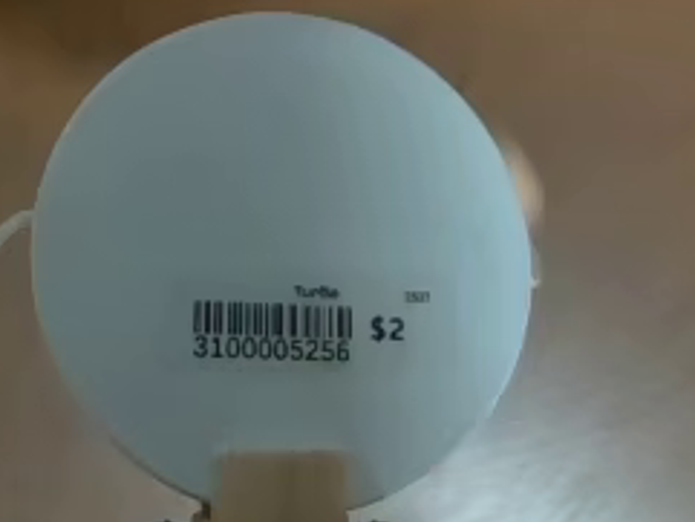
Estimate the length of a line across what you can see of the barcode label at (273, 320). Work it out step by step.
Actual size ≈ 1.5 cm
Edges: (194, 317), (349, 323)
Apparent size = sqrt((349 - 194)^2 + (323 - 317)^2) = 155 px
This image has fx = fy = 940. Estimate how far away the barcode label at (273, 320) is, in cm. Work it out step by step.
Depth = focal length * actual size / apparent size = 940 * 1.5 / 155 = 9.1 cm
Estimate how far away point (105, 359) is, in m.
0.09
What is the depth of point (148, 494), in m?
0.22
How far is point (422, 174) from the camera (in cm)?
9.0
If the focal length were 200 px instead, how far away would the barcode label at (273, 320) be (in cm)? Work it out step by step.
Depth = focal length * actual size / apparent size = 200 * 1.5 / 155 = 1.9 cm
